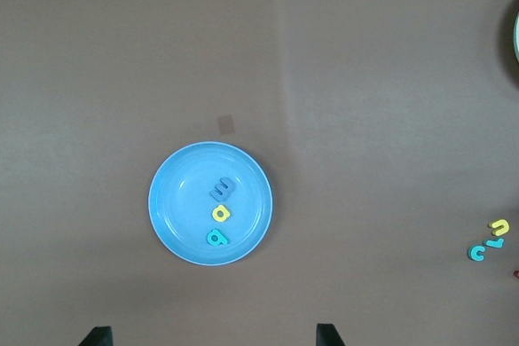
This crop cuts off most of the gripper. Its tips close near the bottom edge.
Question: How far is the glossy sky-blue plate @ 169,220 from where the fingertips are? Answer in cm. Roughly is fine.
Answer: ~42cm.

